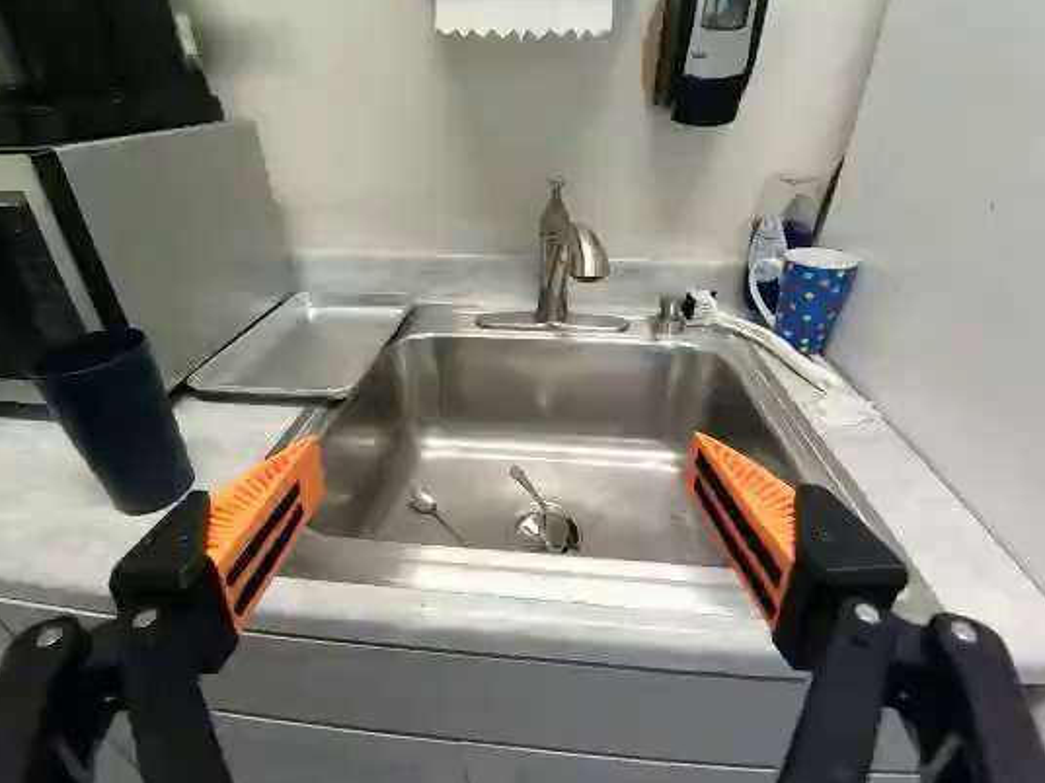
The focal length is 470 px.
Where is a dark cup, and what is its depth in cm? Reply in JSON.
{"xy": [117, 421], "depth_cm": 40.4}
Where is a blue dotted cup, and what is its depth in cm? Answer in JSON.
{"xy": [812, 298], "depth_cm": 65.0}
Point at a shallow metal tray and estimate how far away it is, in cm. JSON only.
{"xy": [303, 343], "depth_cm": 73.5}
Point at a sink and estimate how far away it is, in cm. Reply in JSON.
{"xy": [601, 410], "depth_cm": 79.0}
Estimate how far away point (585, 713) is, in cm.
39.4
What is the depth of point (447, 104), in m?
0.749
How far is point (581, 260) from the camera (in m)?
0.538
